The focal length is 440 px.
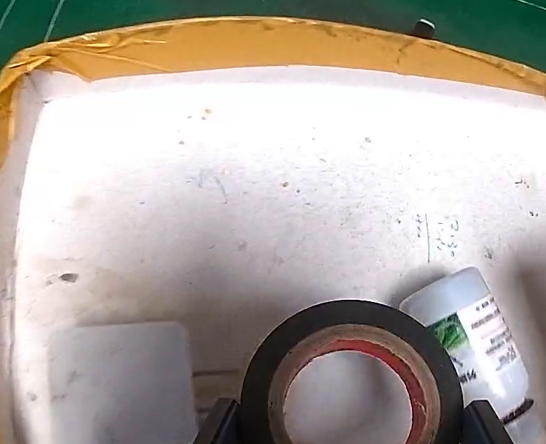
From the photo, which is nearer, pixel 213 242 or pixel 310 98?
pixel 213 242

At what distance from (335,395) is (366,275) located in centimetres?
4.9

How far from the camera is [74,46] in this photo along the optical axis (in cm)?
16.0

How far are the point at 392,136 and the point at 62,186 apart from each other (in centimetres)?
14.8

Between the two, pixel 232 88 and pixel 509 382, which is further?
pixel 232 88

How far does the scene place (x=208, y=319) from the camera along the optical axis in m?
0.16

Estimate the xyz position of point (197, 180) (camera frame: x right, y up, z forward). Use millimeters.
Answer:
(-31, 17, 179)

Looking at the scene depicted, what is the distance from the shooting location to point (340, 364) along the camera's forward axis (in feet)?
0.51

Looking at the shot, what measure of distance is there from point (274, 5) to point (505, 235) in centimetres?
20.3

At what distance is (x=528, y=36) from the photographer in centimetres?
30.5

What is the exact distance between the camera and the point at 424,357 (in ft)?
0.35

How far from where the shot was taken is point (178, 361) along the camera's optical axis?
131 millimetres

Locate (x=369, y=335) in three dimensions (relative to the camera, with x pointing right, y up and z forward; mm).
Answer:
(25, -30, 111)

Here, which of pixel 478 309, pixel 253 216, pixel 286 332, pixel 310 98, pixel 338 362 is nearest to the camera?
pixel 286 332

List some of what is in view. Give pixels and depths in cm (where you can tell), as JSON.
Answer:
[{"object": "black tape roll", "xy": [352, 349]}, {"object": "white bottle", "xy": [473, 349], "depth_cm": 13.1}, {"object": "white plug adapter", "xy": [119, 392], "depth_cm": 12.4}]

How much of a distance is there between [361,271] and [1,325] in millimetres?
143

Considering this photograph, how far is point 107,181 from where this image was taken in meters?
0.17

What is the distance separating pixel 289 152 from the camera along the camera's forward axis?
18.8cm
